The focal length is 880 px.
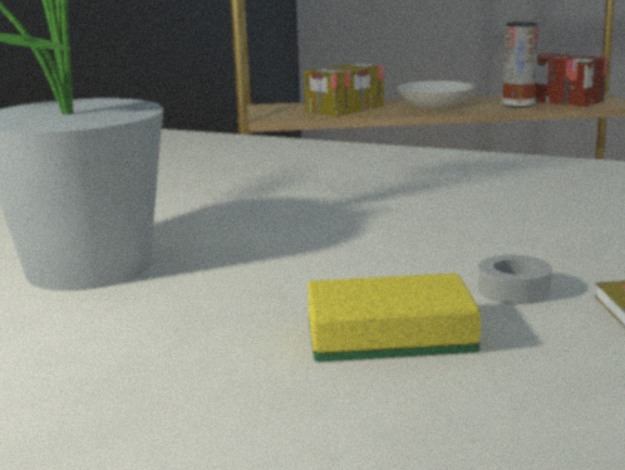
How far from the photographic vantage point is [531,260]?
648 mm

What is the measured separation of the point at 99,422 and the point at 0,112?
32.0cm

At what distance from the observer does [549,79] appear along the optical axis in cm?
144.7

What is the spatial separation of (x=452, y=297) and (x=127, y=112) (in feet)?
0.96

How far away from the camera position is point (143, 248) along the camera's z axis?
69.9 cm

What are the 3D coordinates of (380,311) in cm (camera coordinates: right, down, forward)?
(4.2, 4.7, 54.3)

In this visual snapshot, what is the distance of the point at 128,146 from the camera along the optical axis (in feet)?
2.13

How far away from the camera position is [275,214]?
85.1 centimetres

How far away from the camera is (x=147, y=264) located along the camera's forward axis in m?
0.71

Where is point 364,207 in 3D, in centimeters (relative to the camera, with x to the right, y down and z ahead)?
(5.1, -2.6, 86.0)

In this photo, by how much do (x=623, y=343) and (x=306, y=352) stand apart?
20.1 cm

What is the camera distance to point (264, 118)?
4.622 feet

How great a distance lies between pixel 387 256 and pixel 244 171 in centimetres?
33.8

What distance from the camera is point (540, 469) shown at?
0.42 m

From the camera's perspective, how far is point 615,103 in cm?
143.8

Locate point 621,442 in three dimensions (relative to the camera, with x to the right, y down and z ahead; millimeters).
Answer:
(158, 106, 444)

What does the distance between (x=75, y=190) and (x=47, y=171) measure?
24 millimetres
